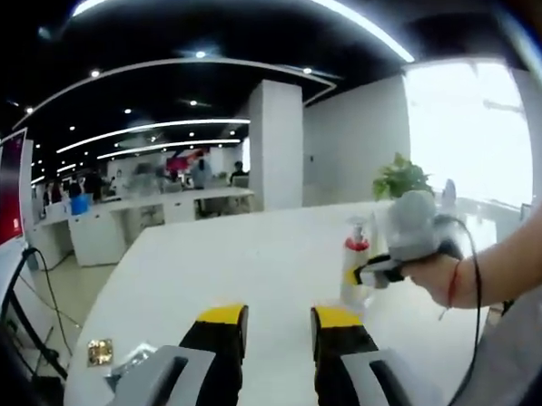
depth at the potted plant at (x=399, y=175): 35.5 inches
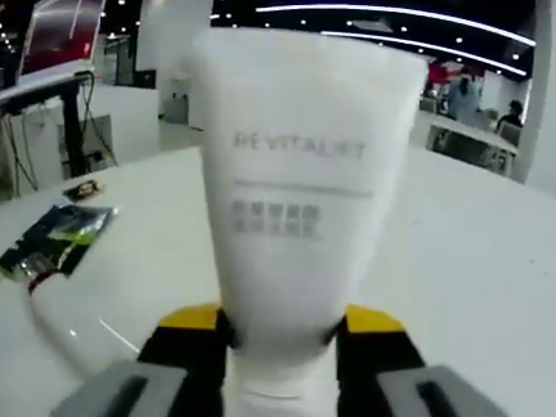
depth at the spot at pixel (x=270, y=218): 2.5 inches
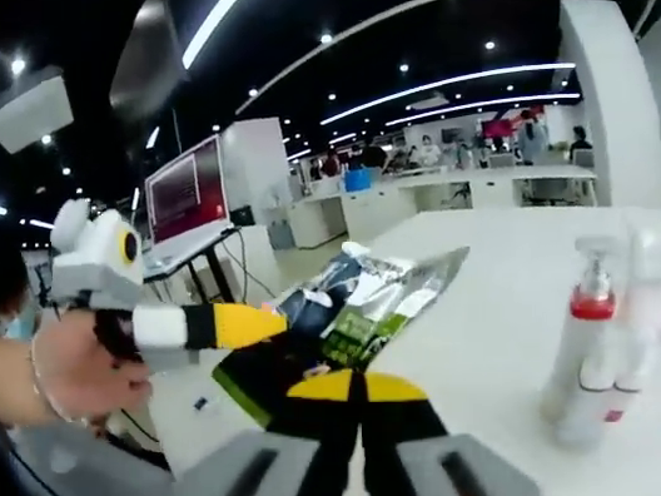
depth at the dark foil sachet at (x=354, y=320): 6.2 inches
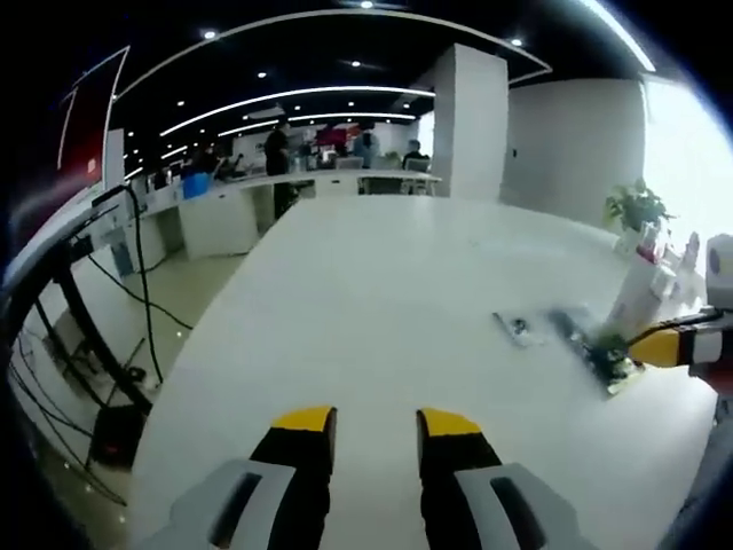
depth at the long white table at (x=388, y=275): 13.3 inches
